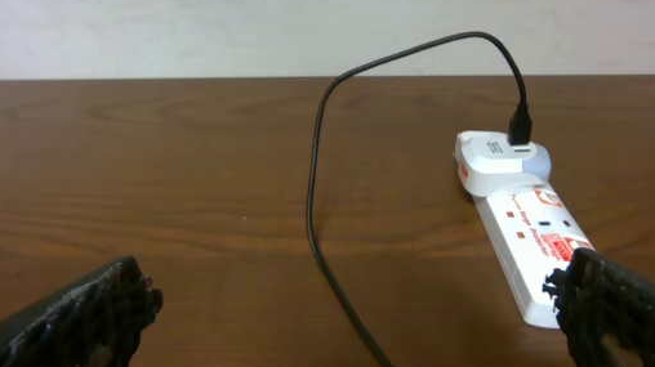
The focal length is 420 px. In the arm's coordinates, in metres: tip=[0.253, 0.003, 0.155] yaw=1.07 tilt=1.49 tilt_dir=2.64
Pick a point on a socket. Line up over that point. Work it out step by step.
Socket: pixel (530, 235)
Going straight down, the gripper lands: below the picture
Gap right in the picture ≈ 0.127 m
Gap up in the picture ≈ 0.162 m
Picture right, in the arm's axes = (cos(yaw), sin(yaw)) = (cos(1.07), sin(1.07)) = (0.480, 0.877)
Picture up, in the arm's axes = (-sin(yaw), cos(yaw)) = (-0.877, 0.480)
Move = gap right × picture right + gap up × picture up = 0.127 × (0.480, 0.877) + 0.162 × (-0.877, 0.480) = (-0.081, 0.189) m
Goal = tip + move = (0.253, 0.003) + (-0.081, 0.189) = (0.172, 0.192) m
Length of the move = √((-0.081)² + 0.189²) = 0.206 m
Lined up already (within 0.02 m)? 0.206 ≥ 0.02, so no
